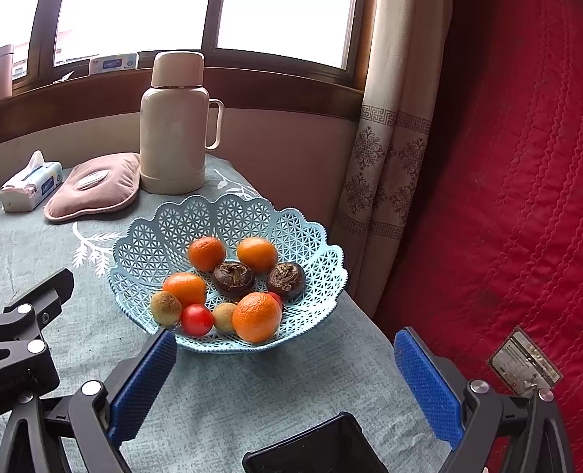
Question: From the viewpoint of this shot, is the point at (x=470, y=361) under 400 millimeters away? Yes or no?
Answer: No

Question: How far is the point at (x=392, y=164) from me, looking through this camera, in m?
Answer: 0.855

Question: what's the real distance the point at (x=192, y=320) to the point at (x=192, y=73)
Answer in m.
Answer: 0.379

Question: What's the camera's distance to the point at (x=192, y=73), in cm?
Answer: 36.1

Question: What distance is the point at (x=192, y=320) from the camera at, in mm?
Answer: 198

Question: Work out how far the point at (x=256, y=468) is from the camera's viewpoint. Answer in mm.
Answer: 117

